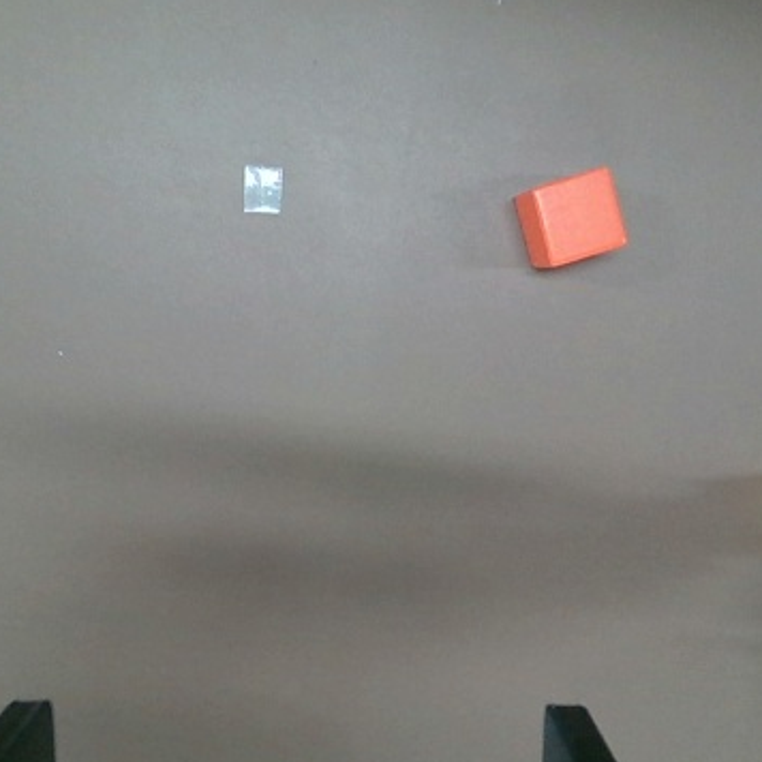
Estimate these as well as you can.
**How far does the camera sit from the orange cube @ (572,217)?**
50.8 cm

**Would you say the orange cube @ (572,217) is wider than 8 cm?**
no

